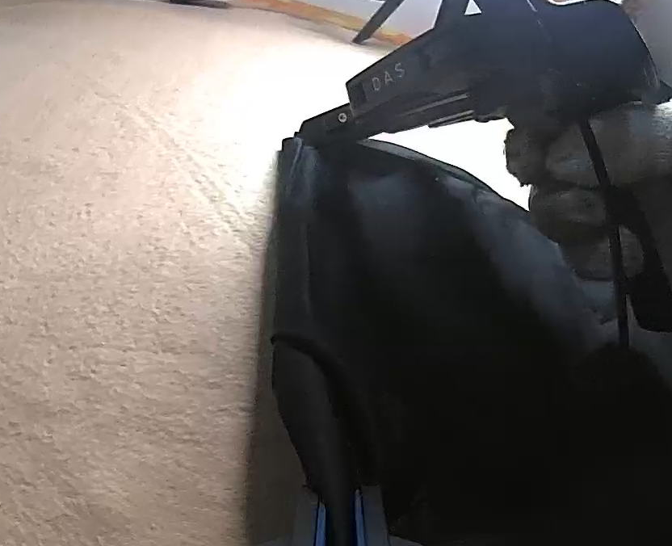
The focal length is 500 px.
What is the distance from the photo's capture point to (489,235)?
225mm

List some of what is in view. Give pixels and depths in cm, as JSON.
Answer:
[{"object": "beige blanket", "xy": [27, 241], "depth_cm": 17.1}]

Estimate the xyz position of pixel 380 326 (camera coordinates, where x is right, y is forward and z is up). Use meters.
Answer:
(0.016, 0.174, -0.019)

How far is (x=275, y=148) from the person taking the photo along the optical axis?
0.27 metres

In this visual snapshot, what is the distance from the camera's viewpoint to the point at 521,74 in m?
0.16

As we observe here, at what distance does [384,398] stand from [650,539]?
0.407 feet

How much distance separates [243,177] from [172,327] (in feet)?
0.32

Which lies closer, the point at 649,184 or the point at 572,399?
the point at 649,184

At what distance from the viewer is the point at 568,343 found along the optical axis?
0.636 feet

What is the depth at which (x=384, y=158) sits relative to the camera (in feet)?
0.83

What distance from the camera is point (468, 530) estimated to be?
137mm

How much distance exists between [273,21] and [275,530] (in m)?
0.43

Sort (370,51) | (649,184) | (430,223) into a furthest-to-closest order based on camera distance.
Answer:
(370,51) > (430,223) > (649,184)

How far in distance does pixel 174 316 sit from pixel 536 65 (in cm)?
15.5

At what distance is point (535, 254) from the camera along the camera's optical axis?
226mm

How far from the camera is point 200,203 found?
217 mm

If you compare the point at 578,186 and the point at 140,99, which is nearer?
the point at 578,186

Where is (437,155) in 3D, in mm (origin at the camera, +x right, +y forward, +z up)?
(63, 311, 77)
